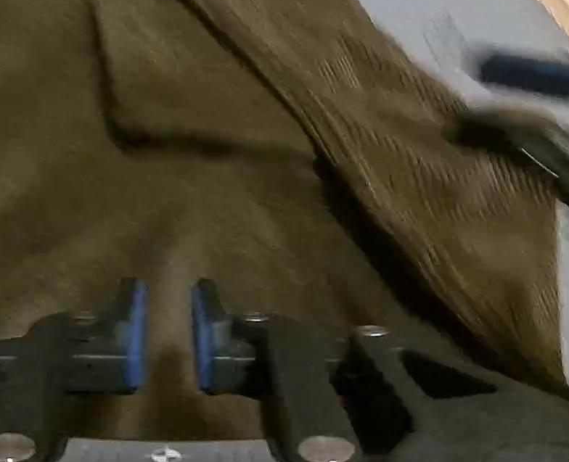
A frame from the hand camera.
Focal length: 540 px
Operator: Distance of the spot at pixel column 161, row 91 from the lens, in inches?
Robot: 11 in.
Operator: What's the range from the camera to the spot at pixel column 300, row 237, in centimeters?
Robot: 29 cm.
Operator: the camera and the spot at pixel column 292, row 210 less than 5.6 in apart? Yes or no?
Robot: No.
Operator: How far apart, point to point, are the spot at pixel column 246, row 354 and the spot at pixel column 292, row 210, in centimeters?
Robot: 19 cm.
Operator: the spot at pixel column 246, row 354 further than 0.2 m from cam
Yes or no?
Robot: No.
